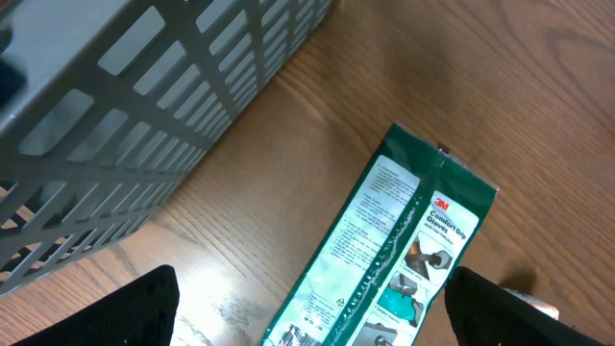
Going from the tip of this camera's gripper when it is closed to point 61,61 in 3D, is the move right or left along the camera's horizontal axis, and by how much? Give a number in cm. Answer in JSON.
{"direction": "left", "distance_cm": 6.6}

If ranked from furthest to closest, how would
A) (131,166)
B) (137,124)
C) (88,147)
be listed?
(131,166)
(137,124)
(88,147)

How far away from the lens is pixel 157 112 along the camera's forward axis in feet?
0.495

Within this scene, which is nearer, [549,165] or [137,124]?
[137,124]

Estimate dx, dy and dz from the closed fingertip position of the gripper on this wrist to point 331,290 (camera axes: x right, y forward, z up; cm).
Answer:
(2.2, 22.1, -8.5)

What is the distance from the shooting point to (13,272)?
15.8 cm

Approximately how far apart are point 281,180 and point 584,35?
403 mm

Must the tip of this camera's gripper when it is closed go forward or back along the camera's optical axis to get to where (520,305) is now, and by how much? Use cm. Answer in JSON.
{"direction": "back", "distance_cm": 2.7}

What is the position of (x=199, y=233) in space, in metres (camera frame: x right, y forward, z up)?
(-0.116, 0.327, -0.062)

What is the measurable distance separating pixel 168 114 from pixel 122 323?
0.118 m

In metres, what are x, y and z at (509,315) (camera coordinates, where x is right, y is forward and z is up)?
(0.043, 0.066, -0.030)

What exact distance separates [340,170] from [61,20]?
28.0 centimetres

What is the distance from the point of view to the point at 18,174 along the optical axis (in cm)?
10.1

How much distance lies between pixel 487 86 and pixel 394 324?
284mm

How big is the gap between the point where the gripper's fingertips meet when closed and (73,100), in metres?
0.093

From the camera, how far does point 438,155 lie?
0.346 meters

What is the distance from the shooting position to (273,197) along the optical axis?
13.18 inches

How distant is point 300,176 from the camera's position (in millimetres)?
339

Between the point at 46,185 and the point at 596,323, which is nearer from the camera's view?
the point at 46,185

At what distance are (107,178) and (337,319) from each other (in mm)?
248

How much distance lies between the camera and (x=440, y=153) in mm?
347

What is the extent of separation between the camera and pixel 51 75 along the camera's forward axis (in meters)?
0.084

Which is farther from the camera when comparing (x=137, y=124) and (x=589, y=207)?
(x=589, y=207)

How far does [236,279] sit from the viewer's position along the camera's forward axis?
1.067 ft

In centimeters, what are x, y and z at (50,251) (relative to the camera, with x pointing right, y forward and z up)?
(-15.1, 18.0, -4.5)

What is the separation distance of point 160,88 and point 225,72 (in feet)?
0.179

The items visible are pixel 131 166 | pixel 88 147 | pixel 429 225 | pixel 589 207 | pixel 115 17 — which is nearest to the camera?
pixel 115 17
